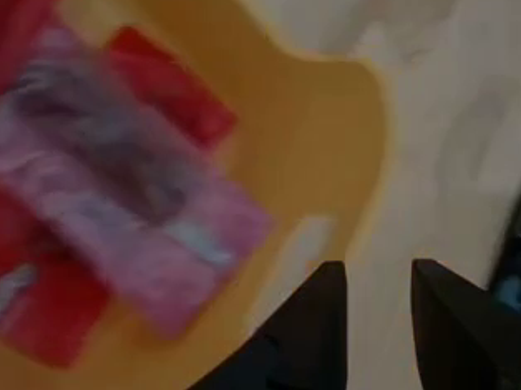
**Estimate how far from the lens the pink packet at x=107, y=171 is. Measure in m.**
0.176 m

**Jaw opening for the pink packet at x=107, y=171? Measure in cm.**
5.0 cm

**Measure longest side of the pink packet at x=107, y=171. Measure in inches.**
3.6 in

